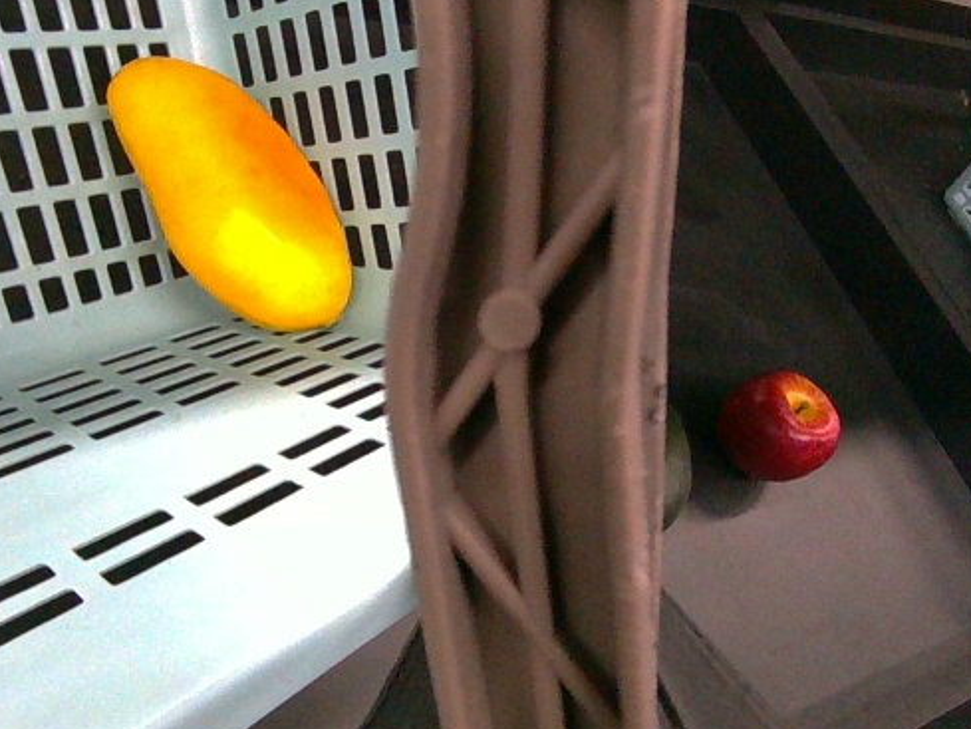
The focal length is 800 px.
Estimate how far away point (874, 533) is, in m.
0.615
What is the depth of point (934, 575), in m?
0.619
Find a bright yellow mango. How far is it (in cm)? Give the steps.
Position in the image: (251, 225)
Edge pixels: (163, 225), (305, 158)
Span in the image = √((305 - 163)² + (225 - 158)²) = 157 px
Real span ≈ 5.9 cm
Distance from the camera = focal length × real span / span in the image = 800 × 5.9 / 157 = 30.1 cm
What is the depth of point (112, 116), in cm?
29.5
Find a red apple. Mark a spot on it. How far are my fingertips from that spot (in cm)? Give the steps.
Where the fingertips would meet: pixel (536, 530), depth ≈ 10.2 cm
Red apple: pixel (781, 424), depth ≈ 55.0 cm
Ahead = object depth - fingertip depth = 55.0 - 10.2 = 44.8 cm
Right of the fingertips ≈ 21.6 cm
Down from the fingertips ≈ 0.7 cm
Total distance = √(ahead² + right² + down²) = √(44.8² + 21.6² + 0.7²) = 49.7 cm
